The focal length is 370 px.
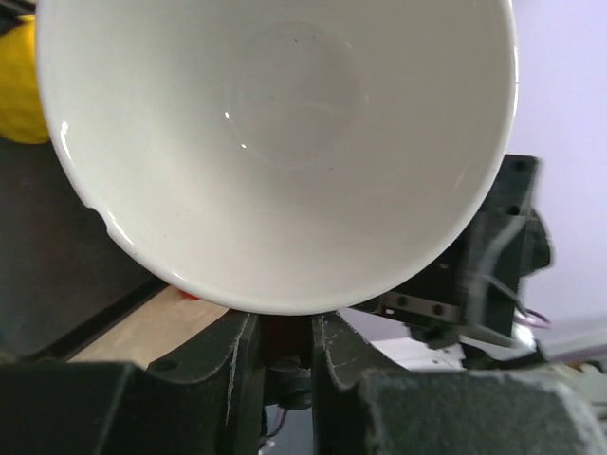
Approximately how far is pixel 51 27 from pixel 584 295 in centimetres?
86.8

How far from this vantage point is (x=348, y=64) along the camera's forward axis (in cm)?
13.2

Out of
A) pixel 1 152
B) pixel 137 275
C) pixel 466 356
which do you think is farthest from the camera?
pixel 466 356

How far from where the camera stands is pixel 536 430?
3.0 cm

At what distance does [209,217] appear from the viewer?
0.123 meters

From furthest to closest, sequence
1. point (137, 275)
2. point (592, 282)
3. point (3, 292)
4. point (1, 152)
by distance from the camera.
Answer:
point (592, 282) > point (137, 275) > point (1, 152) > point (3, 292)

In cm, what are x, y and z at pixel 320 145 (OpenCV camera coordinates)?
(0.4, -3.3, 14.2)

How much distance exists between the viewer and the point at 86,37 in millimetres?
99

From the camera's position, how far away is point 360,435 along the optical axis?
46mm

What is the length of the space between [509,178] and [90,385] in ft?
0.683

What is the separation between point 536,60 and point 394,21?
65.1 cm

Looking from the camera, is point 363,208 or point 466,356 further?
point 466,356

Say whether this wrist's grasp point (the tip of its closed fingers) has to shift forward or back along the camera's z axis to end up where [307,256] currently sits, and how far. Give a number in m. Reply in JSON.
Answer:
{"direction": "back", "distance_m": 0.029}

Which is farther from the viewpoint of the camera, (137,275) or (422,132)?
(137,275)

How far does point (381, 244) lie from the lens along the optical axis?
0.115m

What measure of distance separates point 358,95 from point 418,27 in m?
0.030

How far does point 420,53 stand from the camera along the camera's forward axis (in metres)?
0.117

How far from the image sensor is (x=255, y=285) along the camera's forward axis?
108 mm

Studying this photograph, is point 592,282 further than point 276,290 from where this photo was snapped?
Yes

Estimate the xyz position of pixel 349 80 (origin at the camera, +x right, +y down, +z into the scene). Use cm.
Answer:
(1.5, -5.5, 13.4)

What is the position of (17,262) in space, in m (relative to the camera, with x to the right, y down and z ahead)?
(-0.250, 0.027, 0.313)

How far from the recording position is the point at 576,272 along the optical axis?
2.277 feet

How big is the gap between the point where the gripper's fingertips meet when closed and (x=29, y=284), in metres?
0.289

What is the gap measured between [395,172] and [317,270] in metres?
0.043

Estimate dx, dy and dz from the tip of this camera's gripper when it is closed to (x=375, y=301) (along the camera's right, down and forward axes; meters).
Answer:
(0.047, 0.018, 0.071)

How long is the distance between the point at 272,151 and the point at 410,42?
0.061 meters

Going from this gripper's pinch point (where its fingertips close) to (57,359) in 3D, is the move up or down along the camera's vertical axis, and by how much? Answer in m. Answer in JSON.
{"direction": "down", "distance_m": 0.083}
